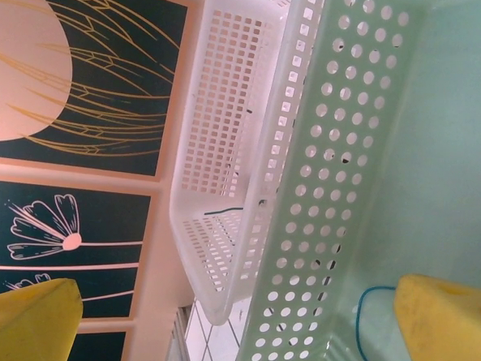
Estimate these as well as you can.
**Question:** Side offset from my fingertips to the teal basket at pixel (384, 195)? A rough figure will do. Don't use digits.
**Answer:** Right twelve centimetres

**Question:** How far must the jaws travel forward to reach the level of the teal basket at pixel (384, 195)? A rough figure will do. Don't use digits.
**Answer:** Fourteen centimetres

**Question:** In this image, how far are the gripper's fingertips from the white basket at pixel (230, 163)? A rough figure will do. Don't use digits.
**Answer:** Thirty-nine centimetres

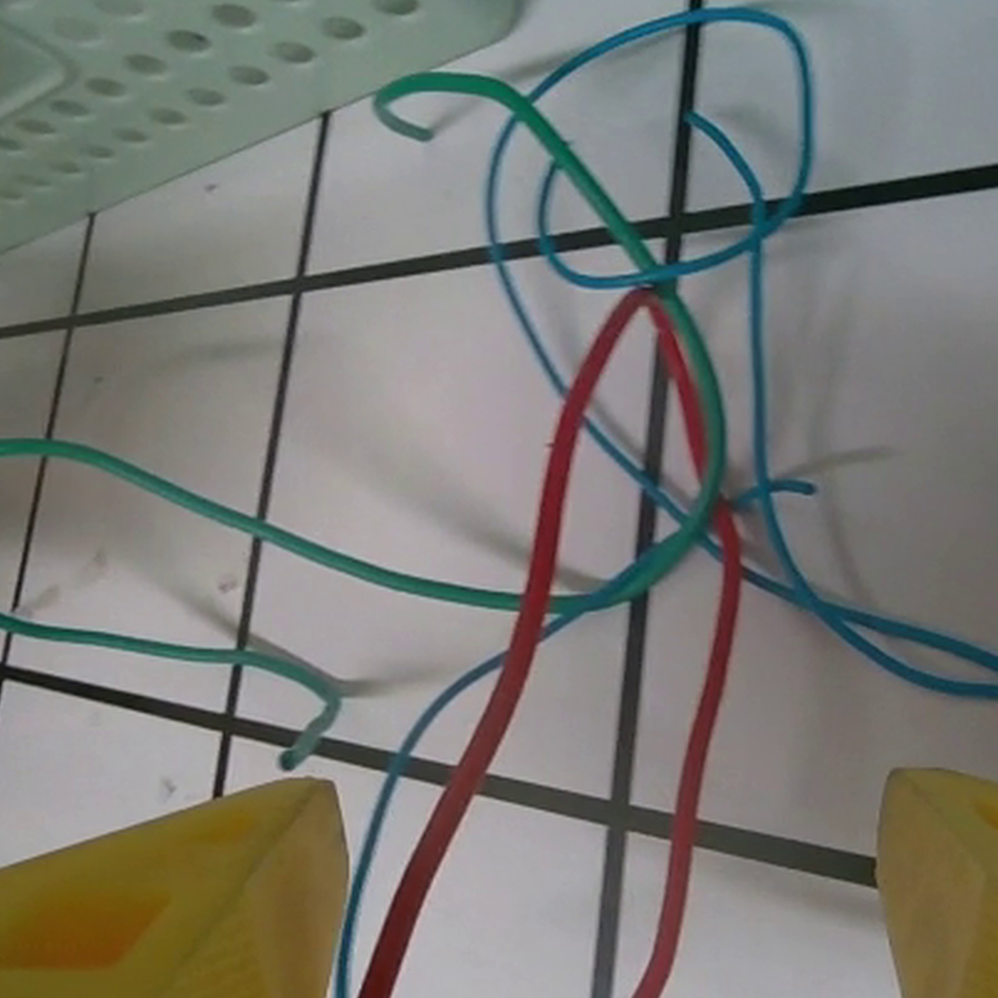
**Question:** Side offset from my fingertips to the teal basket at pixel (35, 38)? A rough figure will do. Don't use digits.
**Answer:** Left eleven centimetres

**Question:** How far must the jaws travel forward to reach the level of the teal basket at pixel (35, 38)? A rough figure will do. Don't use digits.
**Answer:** Fourteen centimetres

